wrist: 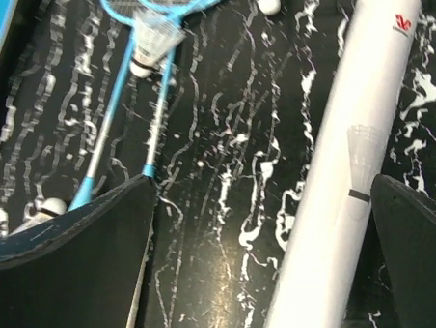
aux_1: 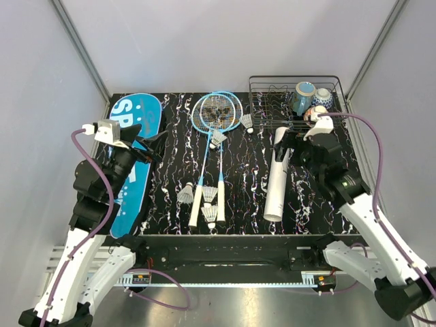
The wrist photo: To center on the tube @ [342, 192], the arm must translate right.
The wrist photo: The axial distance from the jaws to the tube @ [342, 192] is 9.4cm.
